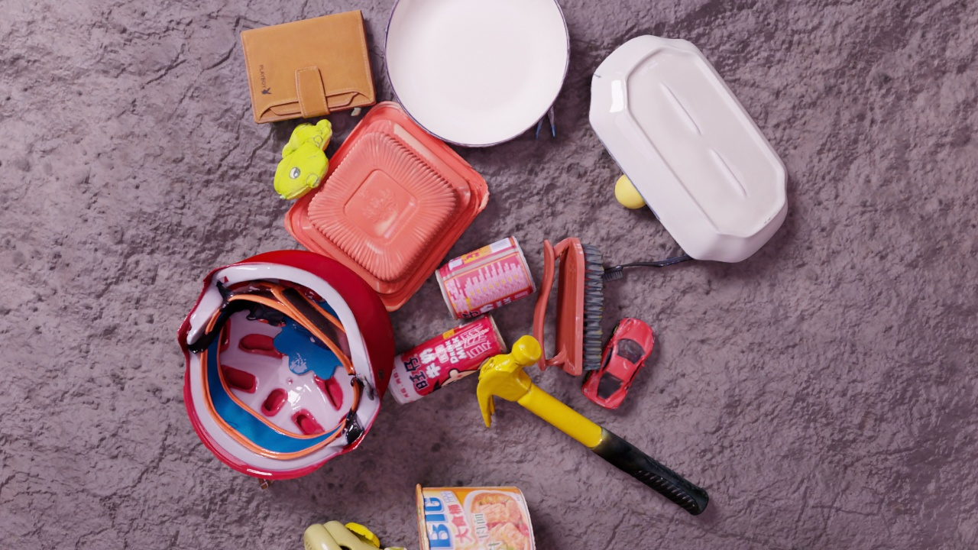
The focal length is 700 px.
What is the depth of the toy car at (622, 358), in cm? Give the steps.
Endpoints: (643, 321), (595, 403)
Actual span: about 10.6 cm
Span in the image = sqrt((643 - 595)^2 + (403 - 321)^2) = 95 px
Depth = focal length * actual span / span in the image = 700 * 10.6 / 95 = 78.1 cm
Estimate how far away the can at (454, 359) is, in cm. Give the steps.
Endpoints: (388, 387), (500, 333)
Actual span: about 13.5 cm
Span in the image = sqrt((500 - 388)^2 + (387 - 333)^2) = 124 px
Depth = focal length * actual span / span in the image = 700 * 13.5 / 124 = 76.2 cm
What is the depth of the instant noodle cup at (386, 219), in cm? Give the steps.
Endpoints: (441, 140), (342, 263)
Actual span: about 16.7 cm
Span in the image = sqrt((441 - 342)^2 + (263 - 140)^2) = 158 px
Depth = focal length * actual span / span in the image = 700 * 16.7 / 158 = 74.0 cm
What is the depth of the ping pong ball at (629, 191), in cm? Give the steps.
Endpoints: (620, 176), (643, 206)
Actual span: about 4.2 cm
Span in the image = sqrt((643 - 620)^2 + (206 - 176)^2) = 38 px
Depth = focal length * actual span / span in the image = 700 * 4.2 / 38 = 77.4 cm
